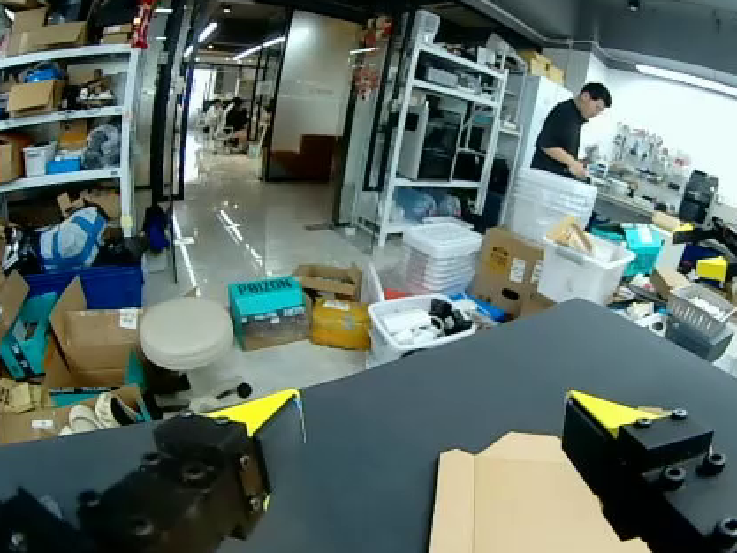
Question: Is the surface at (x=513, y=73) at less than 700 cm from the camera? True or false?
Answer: True

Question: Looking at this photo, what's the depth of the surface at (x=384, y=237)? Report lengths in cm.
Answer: 314.7 cm

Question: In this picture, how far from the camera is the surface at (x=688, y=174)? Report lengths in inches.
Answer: 126.5 in

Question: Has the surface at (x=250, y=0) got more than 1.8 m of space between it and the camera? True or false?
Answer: True

